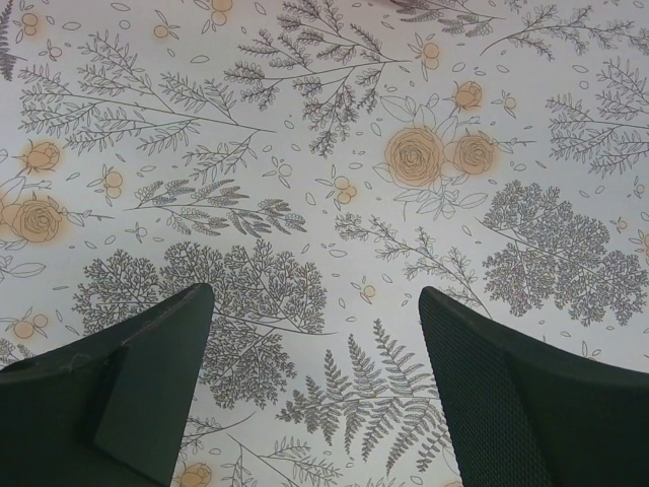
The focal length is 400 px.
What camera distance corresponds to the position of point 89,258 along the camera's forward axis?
0.244 m

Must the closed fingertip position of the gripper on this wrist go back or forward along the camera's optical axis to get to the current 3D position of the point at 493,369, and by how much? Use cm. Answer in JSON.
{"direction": "back", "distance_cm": 6.3}

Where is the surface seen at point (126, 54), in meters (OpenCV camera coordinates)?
(-0.119, -0.120, 0.246)

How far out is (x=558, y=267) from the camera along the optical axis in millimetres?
268

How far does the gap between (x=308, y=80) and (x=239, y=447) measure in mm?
238

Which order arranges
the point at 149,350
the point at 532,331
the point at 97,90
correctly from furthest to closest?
the point at 532,331 > the point at 97,90 > the point at 149,350

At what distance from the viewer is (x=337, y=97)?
0.256 m

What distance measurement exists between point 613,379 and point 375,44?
0.248 metres

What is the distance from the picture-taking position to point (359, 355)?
0.257 m

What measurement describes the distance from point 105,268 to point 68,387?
0.198m

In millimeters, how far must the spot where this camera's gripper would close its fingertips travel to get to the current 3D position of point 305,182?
121

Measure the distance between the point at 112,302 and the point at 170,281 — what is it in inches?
1.50

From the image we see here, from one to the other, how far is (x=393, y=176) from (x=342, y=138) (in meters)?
0.041

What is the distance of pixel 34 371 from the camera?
0.071 m

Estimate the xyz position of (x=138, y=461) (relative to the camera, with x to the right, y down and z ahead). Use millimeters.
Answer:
(-42, 50, 92)

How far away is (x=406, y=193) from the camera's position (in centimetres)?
25.9

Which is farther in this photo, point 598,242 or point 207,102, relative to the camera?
point 598,242

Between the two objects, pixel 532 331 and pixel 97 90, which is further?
pixel 532 331

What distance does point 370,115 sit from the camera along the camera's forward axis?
0.258m

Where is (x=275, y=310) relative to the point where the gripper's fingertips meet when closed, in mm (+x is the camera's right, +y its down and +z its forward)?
(-25, 22, 103)

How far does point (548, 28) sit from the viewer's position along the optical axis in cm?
26.8

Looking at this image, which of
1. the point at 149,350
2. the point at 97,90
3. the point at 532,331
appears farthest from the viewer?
the point at 532,331

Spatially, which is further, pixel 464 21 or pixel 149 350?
pixel 464 21

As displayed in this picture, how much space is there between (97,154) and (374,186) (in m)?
0.174

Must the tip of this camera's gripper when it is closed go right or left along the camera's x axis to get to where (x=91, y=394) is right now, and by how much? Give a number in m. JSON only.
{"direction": "left", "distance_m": 0.041}

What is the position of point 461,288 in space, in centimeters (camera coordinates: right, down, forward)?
(9.6, 2.7, 26.2)

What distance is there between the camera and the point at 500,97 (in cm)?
26.5
